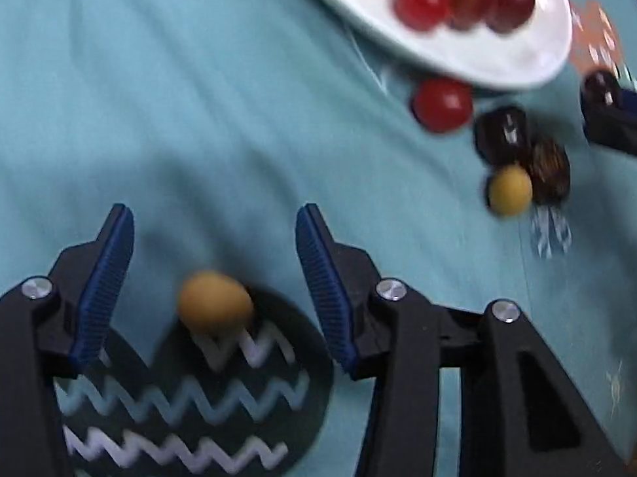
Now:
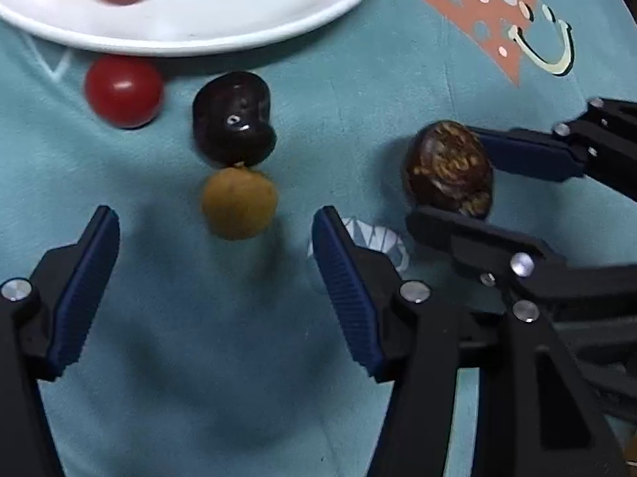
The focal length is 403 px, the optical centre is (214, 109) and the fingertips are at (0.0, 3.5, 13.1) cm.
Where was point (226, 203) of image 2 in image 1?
[517, 194]
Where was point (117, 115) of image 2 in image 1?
[439, 125]
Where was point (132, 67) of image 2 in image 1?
[455, 89]
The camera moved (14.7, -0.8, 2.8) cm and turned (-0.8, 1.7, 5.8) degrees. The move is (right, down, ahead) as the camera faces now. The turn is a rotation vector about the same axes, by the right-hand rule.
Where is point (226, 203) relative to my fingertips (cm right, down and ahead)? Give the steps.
Match in image 1: (517, 194)
Lens distortion: too large to triangulate
Estimated depth ≈ 13.4 cm
Right of the camera = (x - centre x) · depth / focal length = (226 - 214) · 13.4 / 403 = 0.4 cm
Down from the camera = (y - centre y) · depth / focal length = (203 - 109) · 13.4 / 403 = 3.1 cm
Offset = (right, down, depth) - fingertips = (0.4, 3.1, 13.4) - (0.0, 3.5, 13.1) = (0.4, -0.4, 0.3) cm
Between the fingers? yes
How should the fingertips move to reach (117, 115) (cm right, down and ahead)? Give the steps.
Match in image 1: (439, 125)
Lens distortion: too large to triangulate
Estimated depth ≈ 15.1 cm
Right of the camera = (x - centre x) · depth / focal length = (117 - 214) · 15.1 / 403 = -3.6 cm
Down from the camera = (y - centre y) · depth / focal length = (115 - 109) · 15.1 / 403 = 0.2 cm
Offset = (right, down, depth) - fingertips = (-3.6, 0.2, 15.1) - (0.0, 3.5, 13.1) = (-3.6, -3.3, 2.0) cm
Between the fingers? no
